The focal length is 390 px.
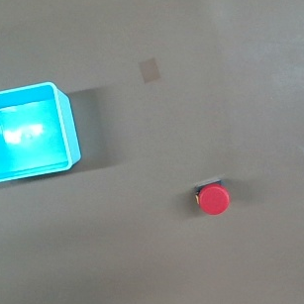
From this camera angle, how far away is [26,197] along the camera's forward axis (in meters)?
0.571

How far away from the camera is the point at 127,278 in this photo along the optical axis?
22.09 inches

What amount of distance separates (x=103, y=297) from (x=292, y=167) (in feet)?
1.107

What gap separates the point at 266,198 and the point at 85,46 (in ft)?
1.091

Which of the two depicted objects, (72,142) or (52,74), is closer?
(72,142)

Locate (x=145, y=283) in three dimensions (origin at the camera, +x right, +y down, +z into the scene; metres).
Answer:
(-0.010, 0.196, 0.559)

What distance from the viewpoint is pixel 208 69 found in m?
0.539

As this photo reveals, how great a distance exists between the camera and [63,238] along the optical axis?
568mm

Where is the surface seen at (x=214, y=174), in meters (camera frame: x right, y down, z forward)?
(0.090, 0.033, 0.543)

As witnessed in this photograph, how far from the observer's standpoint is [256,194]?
1.767ft

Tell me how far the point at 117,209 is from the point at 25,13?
299 millimetres

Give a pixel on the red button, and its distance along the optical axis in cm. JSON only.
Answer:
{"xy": [213, 198], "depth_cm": 47.0}

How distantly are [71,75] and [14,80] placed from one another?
0.267ft

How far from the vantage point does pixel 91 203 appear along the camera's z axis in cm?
56.2

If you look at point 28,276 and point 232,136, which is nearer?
point 232,136

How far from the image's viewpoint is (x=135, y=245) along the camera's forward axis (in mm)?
558

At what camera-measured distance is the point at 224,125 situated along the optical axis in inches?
21.23
